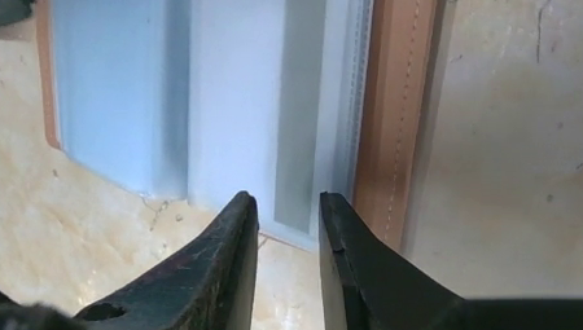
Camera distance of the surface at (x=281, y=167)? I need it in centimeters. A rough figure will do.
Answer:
16cm
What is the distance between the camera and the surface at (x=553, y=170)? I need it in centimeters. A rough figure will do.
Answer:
13cm
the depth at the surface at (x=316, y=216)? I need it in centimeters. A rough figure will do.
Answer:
16cm
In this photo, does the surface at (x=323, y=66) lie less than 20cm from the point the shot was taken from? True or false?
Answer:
true
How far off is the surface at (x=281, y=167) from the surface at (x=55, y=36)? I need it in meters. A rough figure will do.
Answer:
0.11m
